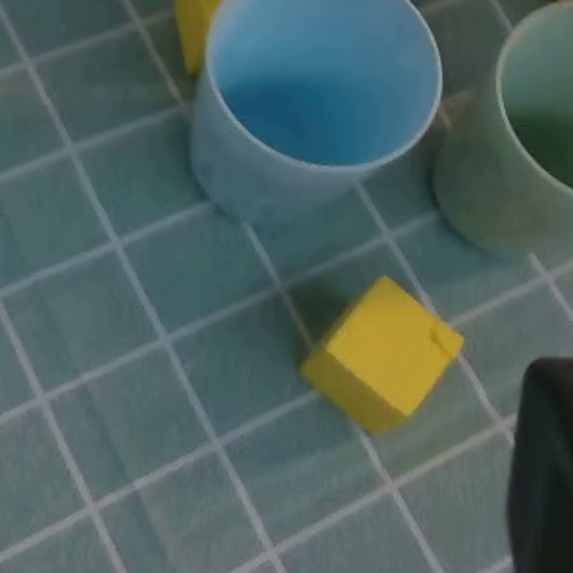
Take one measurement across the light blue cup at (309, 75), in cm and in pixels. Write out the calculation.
Actual span ≈ 9.5 cm
Endpoints: (191, 157), (411, 5)
Apparent span = √((411 - 191)² + (157 - 5)²) = 267 px
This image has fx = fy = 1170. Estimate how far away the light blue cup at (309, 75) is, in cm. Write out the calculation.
Distance from the camera = focal length × actual span / apparent span = 1170 × 9.5 / 267 = 41.6 cm
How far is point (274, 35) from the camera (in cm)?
40.7
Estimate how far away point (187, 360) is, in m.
0.41
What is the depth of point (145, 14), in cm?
46.4
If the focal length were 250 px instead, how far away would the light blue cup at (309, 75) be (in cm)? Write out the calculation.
Distance from the camera = focal length × actual span / apparent span = 250 × 9.5 / 267 = 8.9 cm
